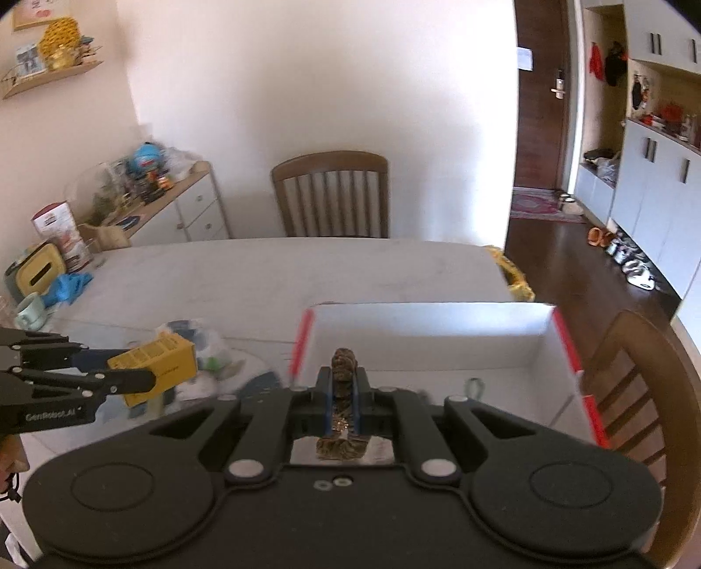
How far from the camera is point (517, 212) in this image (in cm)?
226.2

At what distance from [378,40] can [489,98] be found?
45.9cm

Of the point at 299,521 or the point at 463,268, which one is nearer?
the point at 299,521

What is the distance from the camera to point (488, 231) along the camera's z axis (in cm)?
132.4

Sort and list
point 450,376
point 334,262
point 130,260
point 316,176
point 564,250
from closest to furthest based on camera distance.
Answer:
point 450,376 < point 334,262 < point 130,260 < point 316,176 < point 564,250

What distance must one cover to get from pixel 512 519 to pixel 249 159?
144.0cm

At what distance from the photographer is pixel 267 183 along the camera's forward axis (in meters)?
1.325

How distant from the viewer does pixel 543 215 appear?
7.256 feet

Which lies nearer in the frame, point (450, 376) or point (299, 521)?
point (299, 521)

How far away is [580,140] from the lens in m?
2.011

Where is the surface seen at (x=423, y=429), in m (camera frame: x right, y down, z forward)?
(0.019, 0.032, 0.073)

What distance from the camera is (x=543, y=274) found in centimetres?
171.8

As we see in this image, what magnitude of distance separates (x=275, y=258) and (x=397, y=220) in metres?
0.840

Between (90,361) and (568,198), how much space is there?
312.6 cm

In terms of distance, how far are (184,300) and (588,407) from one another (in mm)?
645

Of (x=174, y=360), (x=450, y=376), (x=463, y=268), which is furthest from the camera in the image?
(x=463, y=268)

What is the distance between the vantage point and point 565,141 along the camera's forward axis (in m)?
2.177

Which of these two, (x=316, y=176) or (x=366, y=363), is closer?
(x=366, y=363)

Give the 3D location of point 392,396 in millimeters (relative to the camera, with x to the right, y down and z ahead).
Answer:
(15, 31, 98)

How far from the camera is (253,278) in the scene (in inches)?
23.83

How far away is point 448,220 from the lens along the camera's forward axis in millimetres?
1323

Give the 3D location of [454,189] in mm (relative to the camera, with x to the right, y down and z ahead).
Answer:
(453, -448, 1230)

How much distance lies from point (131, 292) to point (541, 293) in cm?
186.7
